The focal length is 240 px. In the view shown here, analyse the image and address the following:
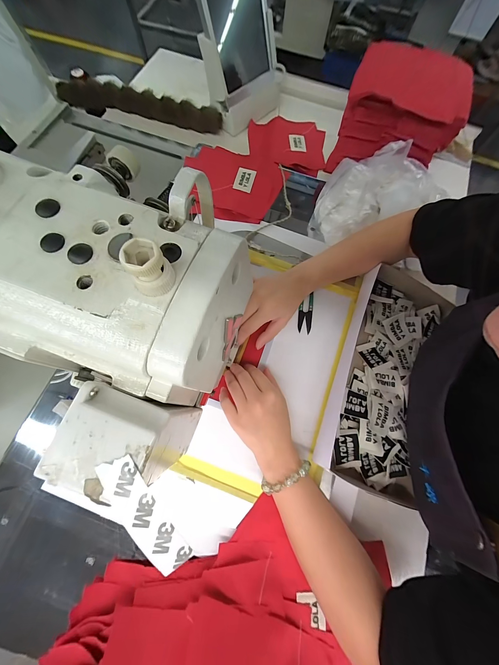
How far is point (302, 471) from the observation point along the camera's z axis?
0.29 m

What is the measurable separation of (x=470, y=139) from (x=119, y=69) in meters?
2.40

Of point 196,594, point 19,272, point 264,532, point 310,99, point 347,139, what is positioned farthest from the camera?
point 310,99

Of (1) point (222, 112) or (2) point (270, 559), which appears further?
(1) point (222, 112)

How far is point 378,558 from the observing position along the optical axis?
31.4cm

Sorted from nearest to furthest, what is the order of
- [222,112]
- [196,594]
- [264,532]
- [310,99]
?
[196,594] → [264,532] → [222,112] → [310,99]

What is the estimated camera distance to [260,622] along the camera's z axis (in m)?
0.26

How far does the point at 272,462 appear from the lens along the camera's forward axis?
294mm

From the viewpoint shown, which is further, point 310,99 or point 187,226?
point 310,99

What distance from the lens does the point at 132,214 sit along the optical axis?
0.13m

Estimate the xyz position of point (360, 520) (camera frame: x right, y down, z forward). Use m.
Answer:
(0.154, 0.262, 0.340)

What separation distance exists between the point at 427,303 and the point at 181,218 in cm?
44.0

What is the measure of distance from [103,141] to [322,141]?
1.546 feet

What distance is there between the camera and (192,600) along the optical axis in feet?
0.88

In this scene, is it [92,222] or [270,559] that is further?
[270,559]

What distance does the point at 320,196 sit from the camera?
43.0 centimetres

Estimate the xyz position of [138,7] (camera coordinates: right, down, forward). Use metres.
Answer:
(-0.765, -2.246, 1.688)

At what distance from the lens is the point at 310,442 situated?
347 mm

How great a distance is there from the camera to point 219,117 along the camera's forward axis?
0.52 metres

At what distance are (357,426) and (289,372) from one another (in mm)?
116

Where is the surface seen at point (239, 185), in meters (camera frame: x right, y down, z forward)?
(-0.019, -0.279, 0.465)

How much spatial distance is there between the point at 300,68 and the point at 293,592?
2840 mm

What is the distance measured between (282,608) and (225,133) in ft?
2.60
